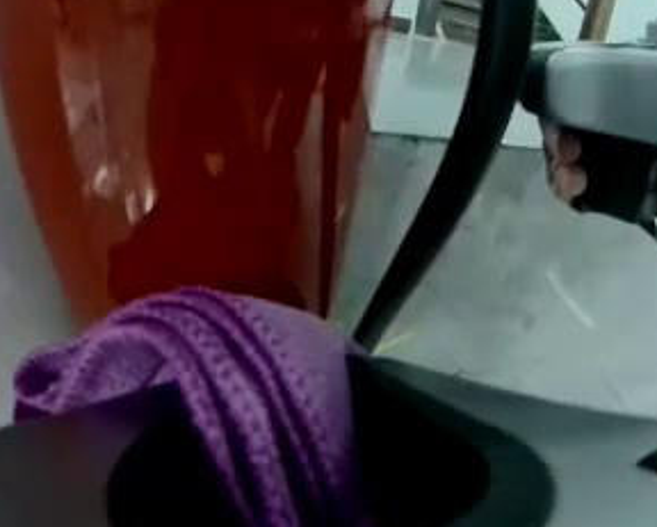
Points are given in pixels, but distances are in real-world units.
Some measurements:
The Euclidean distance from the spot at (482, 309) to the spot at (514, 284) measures 39 millimeters.
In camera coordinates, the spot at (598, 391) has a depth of 388 millimeters.
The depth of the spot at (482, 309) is 325 millimeters.
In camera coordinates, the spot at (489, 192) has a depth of 239 millimeters.
